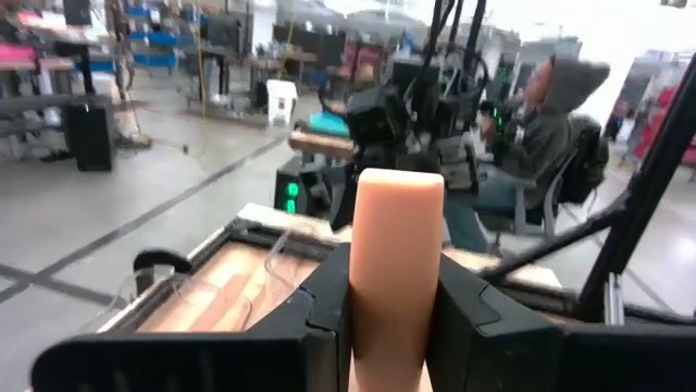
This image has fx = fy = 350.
(1) For this image, determine the depth of the person at (539, 120).
Solution: 1.73 m.
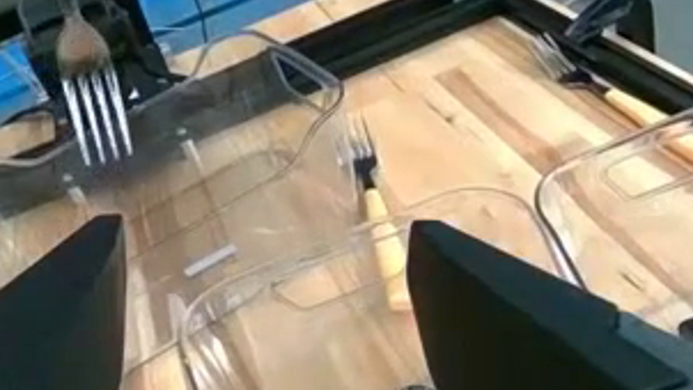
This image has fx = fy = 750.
(2) For this image, determine the depth of the held fork at (69, 51).
Solution: 0.52 m.
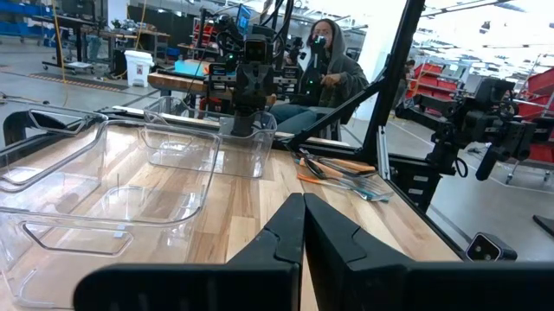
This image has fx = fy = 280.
(3) For this image, determine the depth of pixel (43, 74).
Solution: 4.56 m.
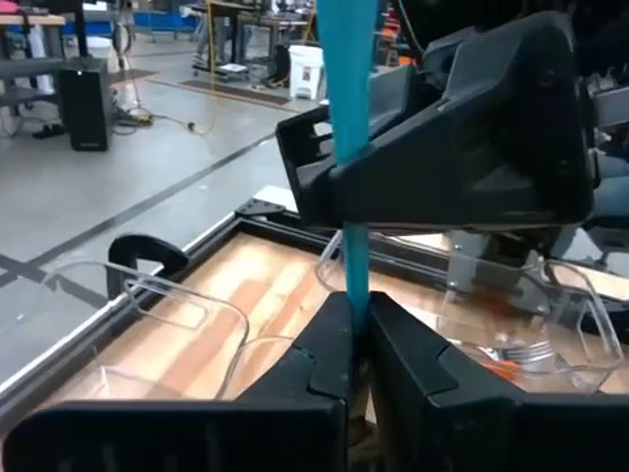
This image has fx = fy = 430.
(4) For this image, determine the depth of the thin teal-blue-handled utensil at (347, 156).
Solution: 0.10 m.
